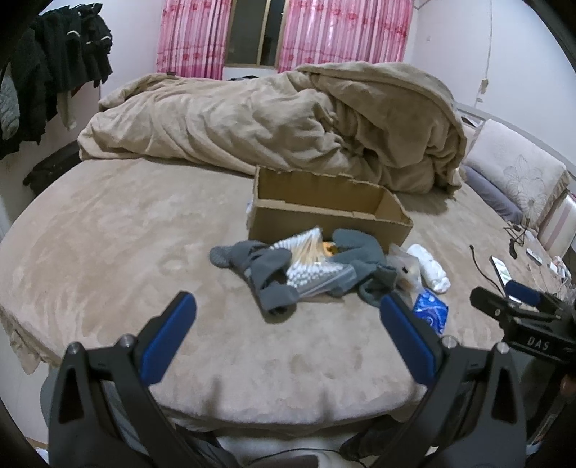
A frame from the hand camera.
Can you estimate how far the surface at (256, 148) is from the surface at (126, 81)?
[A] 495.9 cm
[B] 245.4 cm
B

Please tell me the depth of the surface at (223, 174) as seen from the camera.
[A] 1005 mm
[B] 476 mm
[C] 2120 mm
B

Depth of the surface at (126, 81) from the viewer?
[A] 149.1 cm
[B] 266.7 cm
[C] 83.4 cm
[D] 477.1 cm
A

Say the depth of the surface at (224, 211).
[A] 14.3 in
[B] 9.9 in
A

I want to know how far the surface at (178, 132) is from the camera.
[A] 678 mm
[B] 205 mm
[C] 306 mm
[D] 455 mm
D

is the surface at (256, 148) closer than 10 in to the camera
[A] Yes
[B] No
B

